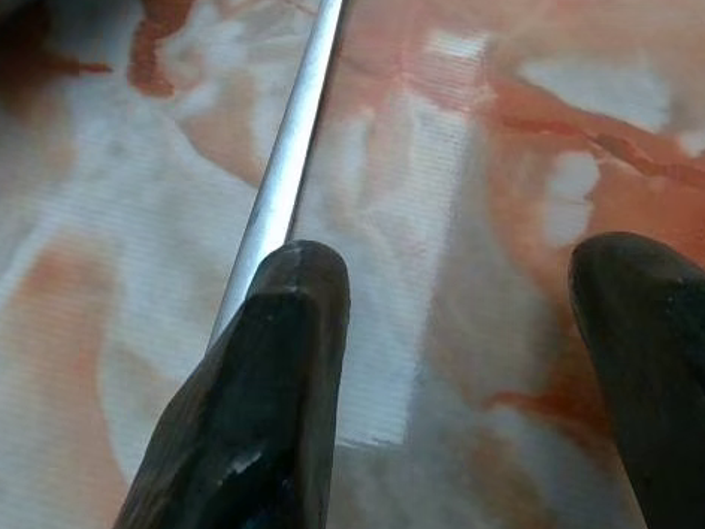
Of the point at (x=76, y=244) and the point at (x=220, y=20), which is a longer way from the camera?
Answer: point at (x=220, y=20)
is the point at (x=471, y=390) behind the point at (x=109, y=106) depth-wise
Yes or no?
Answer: No.
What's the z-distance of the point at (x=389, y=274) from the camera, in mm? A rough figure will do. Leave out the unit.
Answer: 116
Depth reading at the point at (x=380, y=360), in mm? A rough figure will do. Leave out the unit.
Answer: 109
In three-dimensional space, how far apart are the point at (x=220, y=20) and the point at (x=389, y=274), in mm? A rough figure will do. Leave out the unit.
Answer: 73
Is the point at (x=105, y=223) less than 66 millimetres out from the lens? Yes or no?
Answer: No.
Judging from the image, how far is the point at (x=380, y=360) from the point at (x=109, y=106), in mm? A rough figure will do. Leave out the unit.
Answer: 78
